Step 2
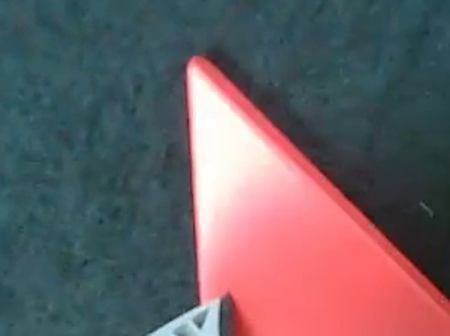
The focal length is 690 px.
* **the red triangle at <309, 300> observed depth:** 12.1 centimetres
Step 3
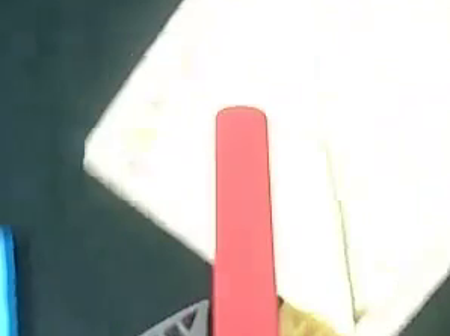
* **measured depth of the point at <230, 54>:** 22.8 centimetres
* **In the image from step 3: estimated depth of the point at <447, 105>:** 22.0 centimetres
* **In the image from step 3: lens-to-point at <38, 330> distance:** 25.8 centimetres
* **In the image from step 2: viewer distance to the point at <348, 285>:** 11.9 centimetres
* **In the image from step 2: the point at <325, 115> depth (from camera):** 12.4 centimetres
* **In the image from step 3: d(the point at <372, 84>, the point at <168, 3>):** 7.1 centimetres
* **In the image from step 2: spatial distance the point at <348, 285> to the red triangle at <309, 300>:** 0.8 centimetres
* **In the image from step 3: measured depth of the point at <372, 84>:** 22.3 centimetres
